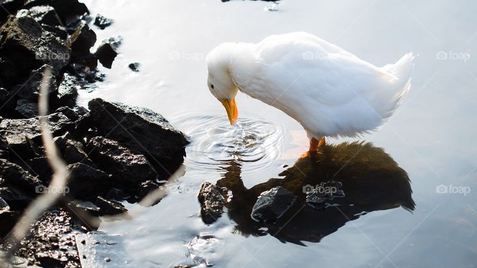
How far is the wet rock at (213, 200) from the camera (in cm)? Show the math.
Opposite edges: (206, 181), (213, 223)
True size ≈ 38.9 cm
Size in the image = sqrt((213 - 206)^2 + (223 - 181)^2) = 43 px
Focal length ≈ 680 px
Depth = focal length * true size / size in the image = 680 * 38.9 / 43 = 615.2 cm
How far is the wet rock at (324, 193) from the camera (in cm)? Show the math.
Opposite edges: (305, 199), (344, 192)
True size ≈ 37.9 cm
Size in the image = sqrt((344 - 305)^2 + (199 - 192)^2) = 40 px
Depth = focal length * true size / size in the image = 680 * 37.9 / 40 = 644.3 cm
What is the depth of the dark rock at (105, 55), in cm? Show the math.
Opposite edges: (97, 48), (112, 64)
True size ≈ 26.7 cm
Size in the image = sqrt((112 - 97)^2 + (64 - 48)^2) = 22 px
Depth = focal length * true size / size in the image = 680 * 26.7 / 22 = 825.3 cm
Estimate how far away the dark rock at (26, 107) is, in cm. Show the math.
Opposite edges: (15, 108), (38, 108)
True size ≈ 24.2 cm
Size in the image = 38 - 15 = 23 px
Depth = focal length * true size / size in the image = 680 * 24.2 / 23 = 715.5 cm
